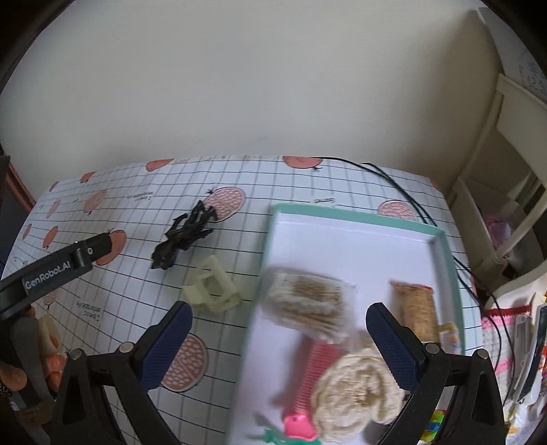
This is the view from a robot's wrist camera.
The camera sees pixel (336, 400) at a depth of 11.4 cm.
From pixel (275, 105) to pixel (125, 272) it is 35.3 cm.
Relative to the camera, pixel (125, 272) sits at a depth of 23.0 cm.
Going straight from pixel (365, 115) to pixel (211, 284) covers 35.6 cm.
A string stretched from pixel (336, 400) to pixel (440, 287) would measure 19.3 cm.
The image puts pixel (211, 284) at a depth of 21.9 cm.
